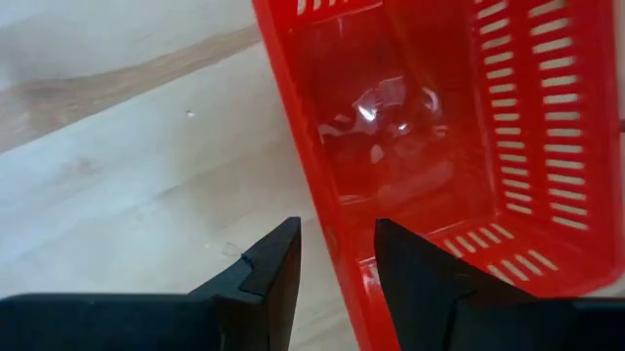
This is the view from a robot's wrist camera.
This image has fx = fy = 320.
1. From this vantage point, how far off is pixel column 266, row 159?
Around 15.6 centimeters
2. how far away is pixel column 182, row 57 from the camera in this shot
Around 14.1 centimeters
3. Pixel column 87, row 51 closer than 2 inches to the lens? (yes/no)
No
